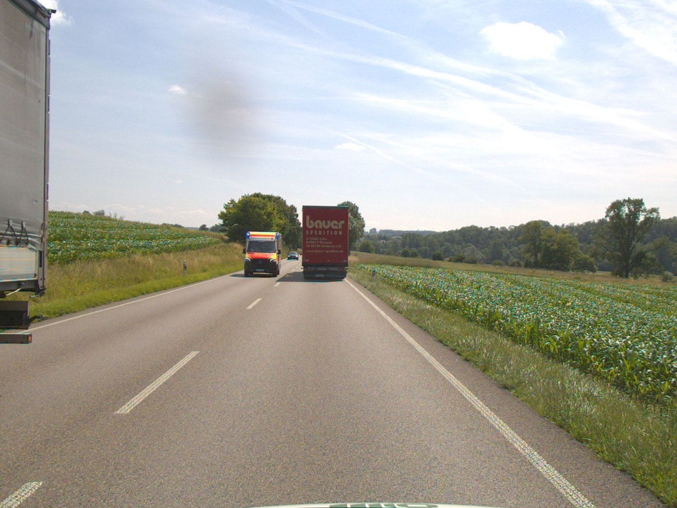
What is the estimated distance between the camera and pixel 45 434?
576cm

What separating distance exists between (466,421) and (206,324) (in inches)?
364

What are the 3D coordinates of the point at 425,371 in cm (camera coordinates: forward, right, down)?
(895, 115, 147)

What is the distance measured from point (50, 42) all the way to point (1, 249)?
2.50 metres

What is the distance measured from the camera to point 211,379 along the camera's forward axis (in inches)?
325

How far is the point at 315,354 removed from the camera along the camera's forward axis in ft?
33.8

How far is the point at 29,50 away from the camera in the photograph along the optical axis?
7170mm

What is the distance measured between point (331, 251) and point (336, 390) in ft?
96.6

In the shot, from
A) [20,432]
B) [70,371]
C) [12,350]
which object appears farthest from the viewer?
[12,350]

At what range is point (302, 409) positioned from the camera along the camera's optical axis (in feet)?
22.0

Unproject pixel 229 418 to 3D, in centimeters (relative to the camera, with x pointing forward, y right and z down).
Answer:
(644, -103, 148)

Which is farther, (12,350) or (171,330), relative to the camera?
(171,330)

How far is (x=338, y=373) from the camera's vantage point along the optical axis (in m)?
8.59

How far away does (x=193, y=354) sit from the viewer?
10.3m

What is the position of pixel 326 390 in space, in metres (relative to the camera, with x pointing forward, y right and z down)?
(7.71, -0.14, 1.46)

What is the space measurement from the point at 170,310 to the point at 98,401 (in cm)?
1102

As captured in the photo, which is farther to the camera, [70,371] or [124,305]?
[124,305]

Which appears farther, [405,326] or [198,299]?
[198,299]

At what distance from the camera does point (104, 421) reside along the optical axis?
20.4 feet

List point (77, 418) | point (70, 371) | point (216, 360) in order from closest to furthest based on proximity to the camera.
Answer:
point (77, 418), point (70, 371), point (216, 360)

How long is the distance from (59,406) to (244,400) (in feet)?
5.94

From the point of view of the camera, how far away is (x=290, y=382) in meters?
8.10

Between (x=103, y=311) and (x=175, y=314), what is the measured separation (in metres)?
2.07
